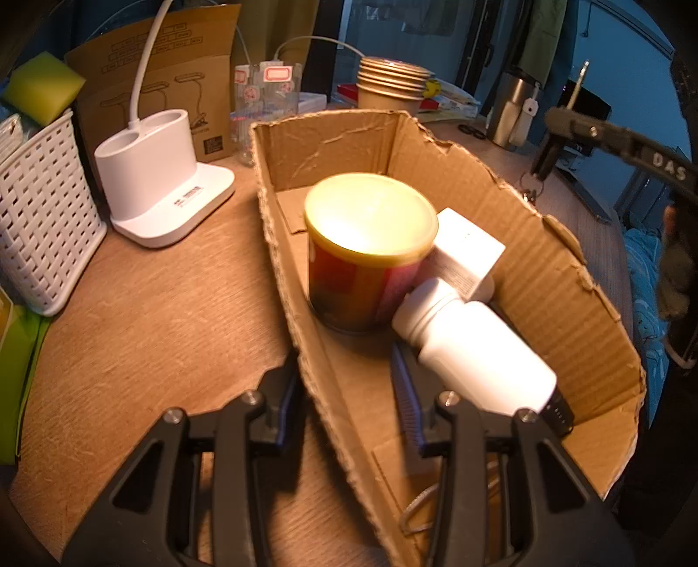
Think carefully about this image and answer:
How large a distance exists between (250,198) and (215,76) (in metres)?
0.136

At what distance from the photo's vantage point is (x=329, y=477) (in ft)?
0.306

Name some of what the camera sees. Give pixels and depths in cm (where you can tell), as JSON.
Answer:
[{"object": "torn cardboard box", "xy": [545, 278], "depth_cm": 11.5}, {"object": "yellow-lidded can", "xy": [368, 252], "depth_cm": 9.0}, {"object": "white bottle", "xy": [471, 344], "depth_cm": 9.6}, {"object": "small white carton", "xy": [468, 255], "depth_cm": 12.0}, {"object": "white woven basket", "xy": [44, 209]}]

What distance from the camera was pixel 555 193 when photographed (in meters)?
0.326

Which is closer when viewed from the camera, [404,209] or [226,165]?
[404,209]

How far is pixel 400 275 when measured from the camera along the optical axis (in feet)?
0.331

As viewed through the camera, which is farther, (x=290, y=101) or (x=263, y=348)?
(x=290, y=101)

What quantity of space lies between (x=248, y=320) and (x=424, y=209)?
104mm

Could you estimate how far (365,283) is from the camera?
0.102 meters

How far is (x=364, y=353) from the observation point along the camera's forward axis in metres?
0.130

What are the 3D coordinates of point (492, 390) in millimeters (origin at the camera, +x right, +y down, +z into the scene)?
(56, 41, 86)

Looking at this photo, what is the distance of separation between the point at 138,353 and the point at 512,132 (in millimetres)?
576

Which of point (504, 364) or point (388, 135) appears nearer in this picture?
point (504, 364)

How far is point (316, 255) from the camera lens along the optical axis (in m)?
0.103

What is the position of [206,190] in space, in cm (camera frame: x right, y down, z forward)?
(-11.4, -7.5, 18.6)

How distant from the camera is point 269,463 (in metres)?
0.093

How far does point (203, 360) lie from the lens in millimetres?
117

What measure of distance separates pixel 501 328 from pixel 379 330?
0.063 meters
